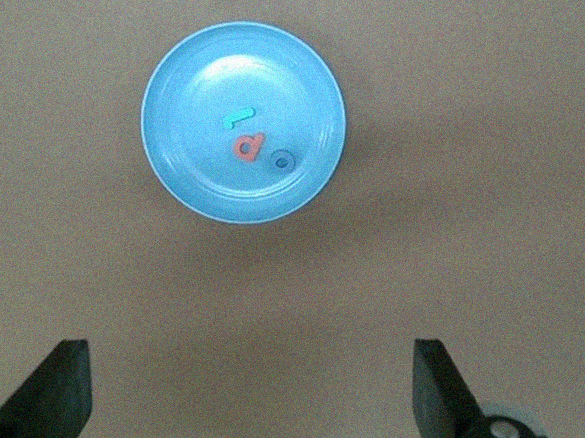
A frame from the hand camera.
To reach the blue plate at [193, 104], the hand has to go left.
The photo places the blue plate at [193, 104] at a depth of 54.5 centimeters.
